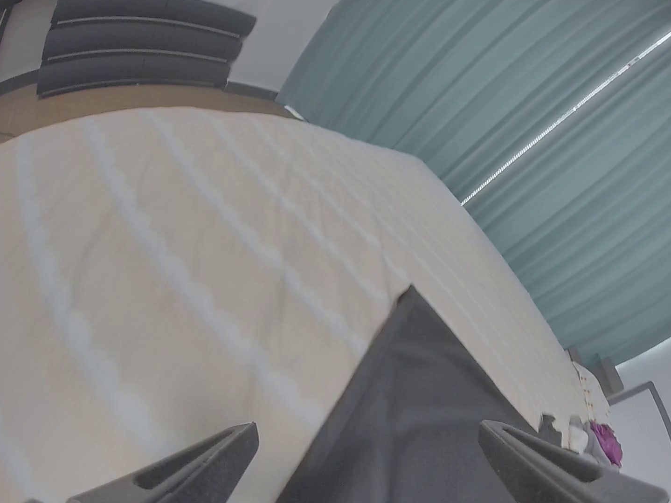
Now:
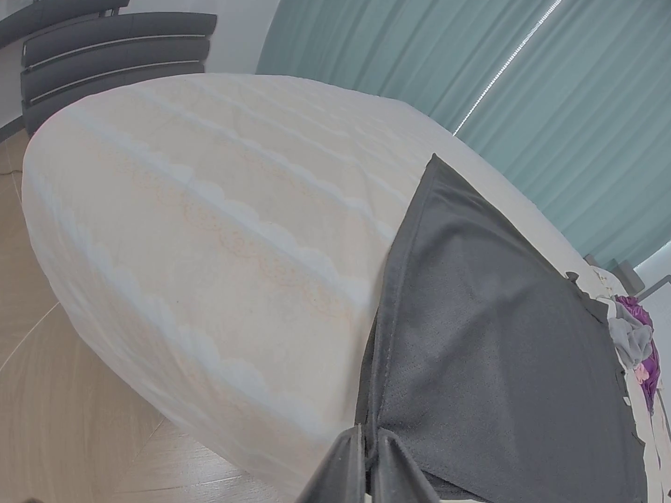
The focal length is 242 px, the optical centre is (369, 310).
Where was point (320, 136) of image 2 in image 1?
[220, 273]
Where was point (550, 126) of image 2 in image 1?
[563, 212]
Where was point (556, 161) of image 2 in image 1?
[561, 250]
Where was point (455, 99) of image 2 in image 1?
[473, 164]
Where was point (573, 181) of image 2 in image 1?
[574, 273]
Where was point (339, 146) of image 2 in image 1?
[244, 299]
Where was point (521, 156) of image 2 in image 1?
[526, 238]
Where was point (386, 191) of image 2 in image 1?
[286, 418]
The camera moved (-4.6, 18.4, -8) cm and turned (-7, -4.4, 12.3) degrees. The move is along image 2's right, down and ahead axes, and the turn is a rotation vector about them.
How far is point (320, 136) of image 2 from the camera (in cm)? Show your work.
Match in image 1: (220, 273)
Lens distortion: too large to triangulate
Depth ≈ 24.8 cm
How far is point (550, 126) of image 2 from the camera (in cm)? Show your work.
Match in image 1: (563, 212)
Lens distortion: too large to triangulate
Depth ≈ 100.3 cm
